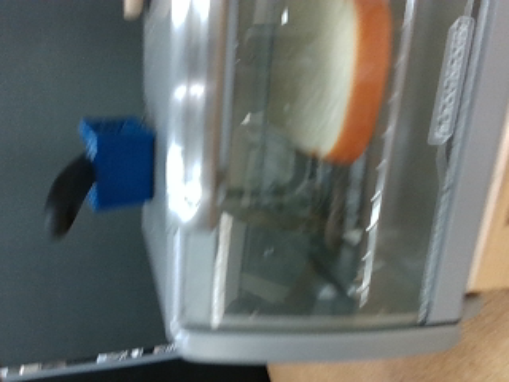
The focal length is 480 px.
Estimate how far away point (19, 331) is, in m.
0.734
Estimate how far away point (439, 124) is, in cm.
27.5
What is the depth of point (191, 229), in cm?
21.7
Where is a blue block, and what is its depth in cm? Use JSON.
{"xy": [120, 145], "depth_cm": 31.8}
